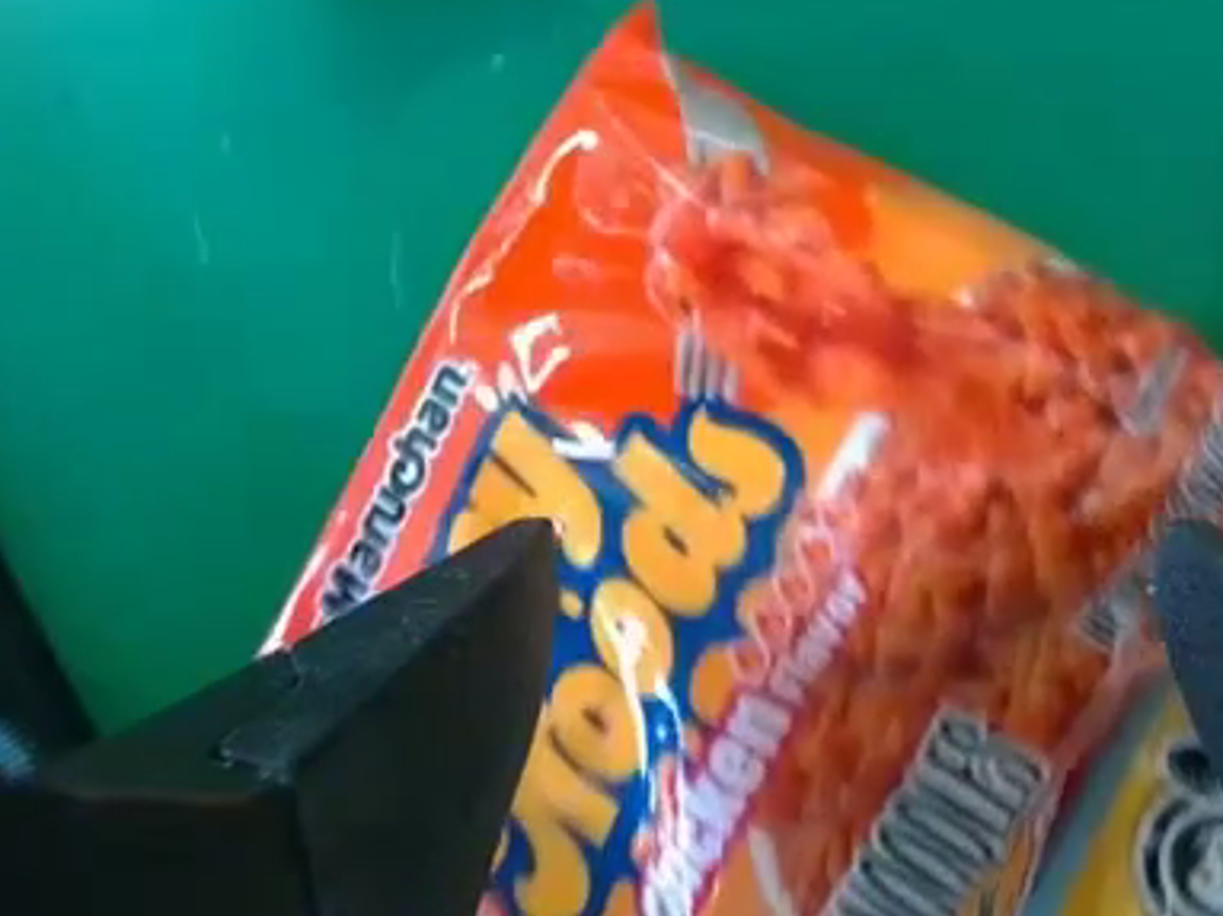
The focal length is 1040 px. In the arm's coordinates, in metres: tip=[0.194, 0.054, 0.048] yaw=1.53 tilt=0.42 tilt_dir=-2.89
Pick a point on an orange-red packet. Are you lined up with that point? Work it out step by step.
Orange-red packet: pixel (860, 435)
Spot straight below the gripper: (865, 550)
Gap right in the image ≈ -0.001 m
Gap up in the image ≈ 0.014 m
Image right, in the arm's axes = (cos(yaw), sin(yaw)) = (cos(1.53), sin(1.53)) = (0.041, 0.999)
Image up, in the arm's axes = (-sin(yaw), cos(yaw)) = (-0.999, 0.041)
Move = gap right × image right + gap up × image up = -0.001 × (0.041, 0.999) + 0.014 × (-0.999, 0.041) = (-0.014, 0.000) m
Goal = tip + move = (0.194, 0.054) + (-0.014, 0.000) = (0.180, 0.054) m
Distance to move = √((-0.014)² + 0.000²) = 0.014 m
Lined up (within 0.02 m)? 0.014 < 0.02, so yes
